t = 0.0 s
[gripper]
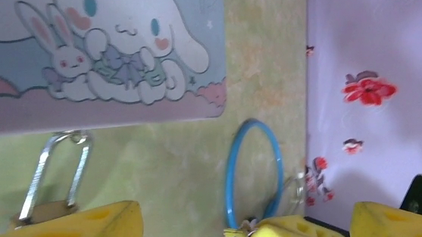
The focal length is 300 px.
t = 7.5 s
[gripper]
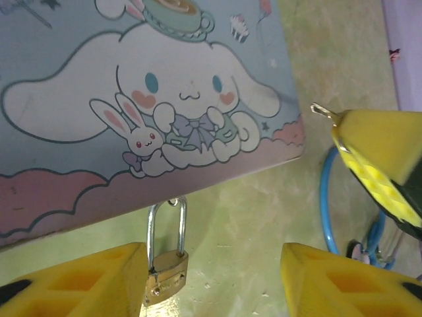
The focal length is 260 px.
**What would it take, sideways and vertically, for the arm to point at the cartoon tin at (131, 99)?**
left by 1.2in; up by 1.8in

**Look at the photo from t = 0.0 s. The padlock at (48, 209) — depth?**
approx. 5.8in

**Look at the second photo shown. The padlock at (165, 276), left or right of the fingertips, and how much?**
left by 1.1in

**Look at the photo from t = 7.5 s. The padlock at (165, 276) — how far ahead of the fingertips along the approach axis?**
approx. 1.1in

